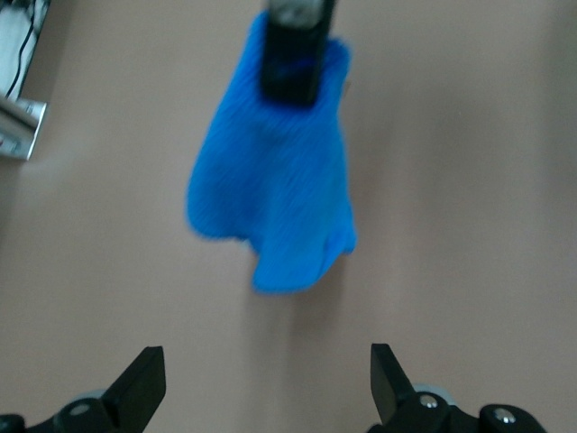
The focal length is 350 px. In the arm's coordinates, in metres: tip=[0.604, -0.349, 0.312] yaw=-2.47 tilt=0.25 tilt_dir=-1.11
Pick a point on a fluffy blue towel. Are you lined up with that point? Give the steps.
Fluffy blue towel: at (267, 185)
Going straight down, the gripper lands at: (272, 302)
Gap right in the picture ≈ -0.001 m
Gap up in the picture ≈ 0.090 m
Picture right, in the arm's axes = (cos(yaw), sin(yaw)) = (cos(-2.47), sin(-2.47)) = (-0.783, -0.622)
Picture up, in the arm's axes = (-sin(yaw), cos(yaw)) = (0.622, -0.783)
Move = gap right × picture right + gap up × picture up = -0.001 × (-0.783, -0.622) + 0.090 × (0.622, -0.783) = (0.057, -0.070) m
New position = tip + move = (0.604, -0.349) + (0.057, -0.070) = (0.661, -0.419) m
Distance to move = √(0.057² + (-0.070)²) = 0.090 m
Lined up (within 0.02 m)? 0.090 ≥ 0.02, so no
